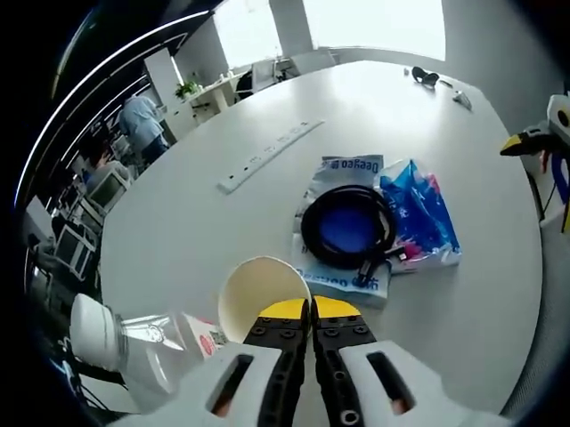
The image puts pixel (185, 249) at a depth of 26.4 centimeters.
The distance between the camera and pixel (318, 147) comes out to 35.5 centimeters.
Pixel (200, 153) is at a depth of 47.3 centimeters.
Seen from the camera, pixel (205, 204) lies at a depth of 32.0 centimeters.
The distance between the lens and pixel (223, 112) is 71.7 centimeters.
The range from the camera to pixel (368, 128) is 37.4 centimeters.
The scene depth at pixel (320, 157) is 33.4 centimeters.
